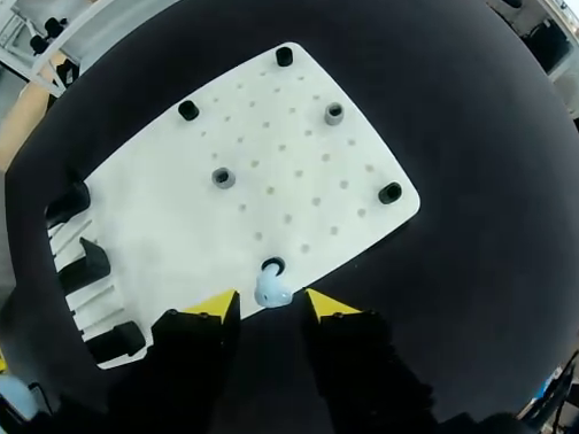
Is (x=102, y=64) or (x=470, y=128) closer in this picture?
(x=470, y=128)

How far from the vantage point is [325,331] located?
0.268 ft

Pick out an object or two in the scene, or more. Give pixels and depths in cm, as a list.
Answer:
- small light blue earbud (271,288): 11.0 cm
- board (305,168): 14.7 cm

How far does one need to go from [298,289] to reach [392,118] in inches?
5.23

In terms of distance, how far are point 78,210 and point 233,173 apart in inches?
5.52

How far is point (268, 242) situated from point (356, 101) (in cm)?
11.6

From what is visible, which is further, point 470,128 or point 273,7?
point 273,7

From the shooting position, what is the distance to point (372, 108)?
0.15m

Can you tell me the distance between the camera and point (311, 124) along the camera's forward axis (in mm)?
150

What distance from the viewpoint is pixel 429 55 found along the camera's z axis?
158 mm

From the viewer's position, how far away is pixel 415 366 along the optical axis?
13.2cm

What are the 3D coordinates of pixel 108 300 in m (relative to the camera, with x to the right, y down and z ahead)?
(-0.141, 0.068, 0.144)

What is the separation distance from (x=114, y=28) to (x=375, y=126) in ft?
1.36

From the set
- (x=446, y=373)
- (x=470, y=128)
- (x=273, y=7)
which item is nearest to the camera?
(x=446, y=373)

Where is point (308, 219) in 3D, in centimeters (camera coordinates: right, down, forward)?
(1.1, 0.2, 14.4)

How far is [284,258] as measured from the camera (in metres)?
0.14

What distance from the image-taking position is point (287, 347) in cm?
13.9

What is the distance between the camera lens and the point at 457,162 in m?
0.15
